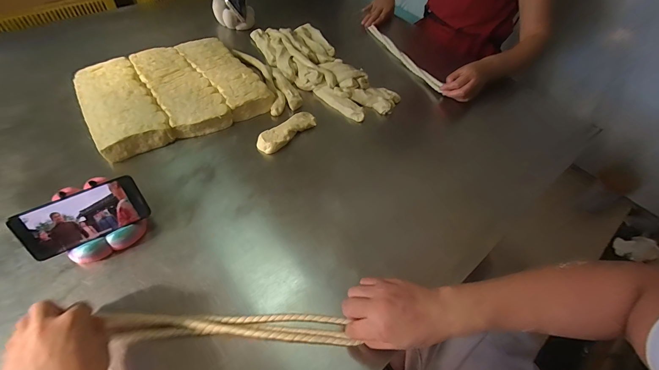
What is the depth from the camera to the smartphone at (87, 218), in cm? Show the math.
Edges: (15, 236), (147, 204)
Physical size across the line of sight ≈ 20.5 cm
Size in the image = √((147 − 15)² + (236 − 204)²) = 136 px
Focal length ≈ 310 px
Distance from the camera = focal length × physical size / size in the image = 310 × 20.5 / 136 = 46.7 cm
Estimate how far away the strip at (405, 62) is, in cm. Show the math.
Edges: (367, 28), (442, 91)
Physical size across the line of sight ≈ 27.2 cm
Size in the image = √((442 − 367)² + (91 − 28)²) = 98 px
Distance from the camera = focal length × physical size / size in the image = 310 × 27.2 / 98 = 86.0 cm
